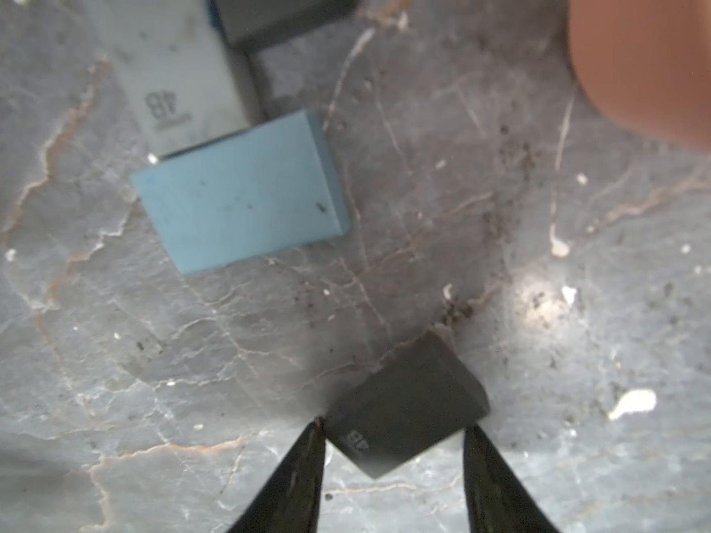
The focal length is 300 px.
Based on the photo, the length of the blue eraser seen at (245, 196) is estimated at 46mm.
